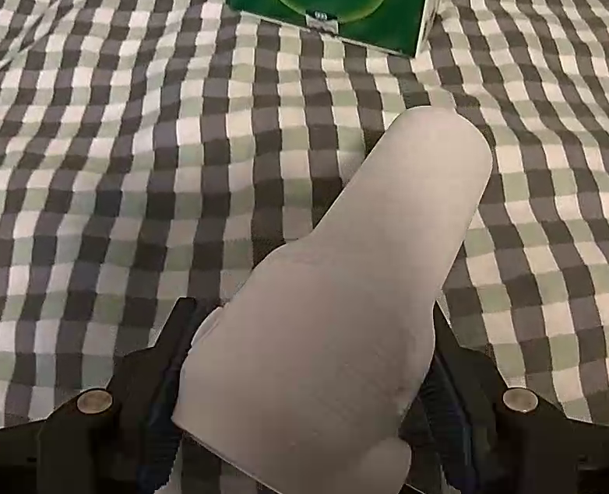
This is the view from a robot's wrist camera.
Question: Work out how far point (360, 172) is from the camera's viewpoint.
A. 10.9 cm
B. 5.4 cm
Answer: A. 10.9 cm

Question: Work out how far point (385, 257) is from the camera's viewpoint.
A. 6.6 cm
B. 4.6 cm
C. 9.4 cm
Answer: C. 9.4 cm

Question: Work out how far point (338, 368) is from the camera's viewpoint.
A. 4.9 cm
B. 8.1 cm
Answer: B. 8.1 cm

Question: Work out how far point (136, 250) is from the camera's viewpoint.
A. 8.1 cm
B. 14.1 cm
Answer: B. 14.1 cm

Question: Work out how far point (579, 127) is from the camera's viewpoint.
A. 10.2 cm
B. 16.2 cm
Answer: B. 16.2 cm

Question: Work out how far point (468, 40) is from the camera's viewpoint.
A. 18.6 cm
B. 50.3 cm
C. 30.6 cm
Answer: A. 18.6 cm

